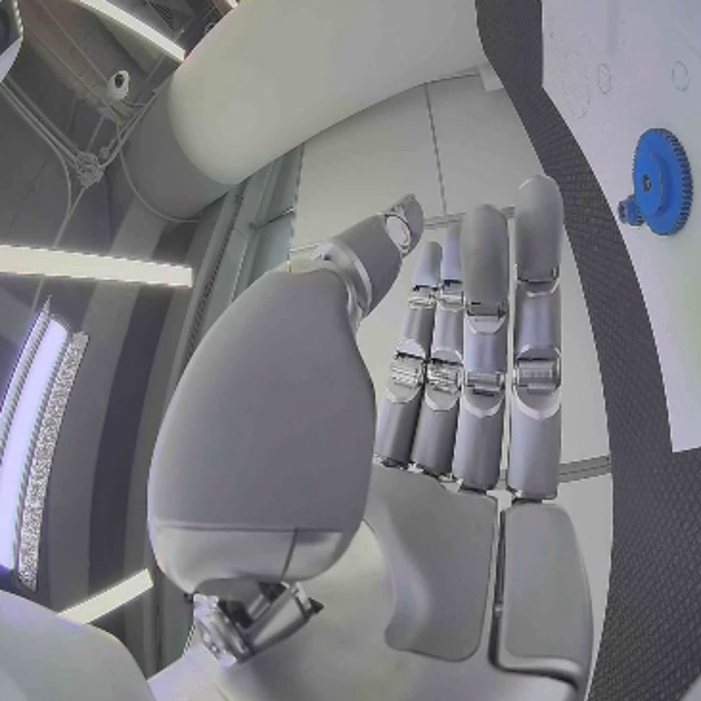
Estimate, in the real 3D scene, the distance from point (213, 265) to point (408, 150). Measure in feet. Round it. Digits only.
5
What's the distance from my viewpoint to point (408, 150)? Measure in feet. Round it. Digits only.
4
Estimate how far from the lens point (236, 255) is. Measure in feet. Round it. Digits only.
6
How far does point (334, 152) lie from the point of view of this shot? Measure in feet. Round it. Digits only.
5
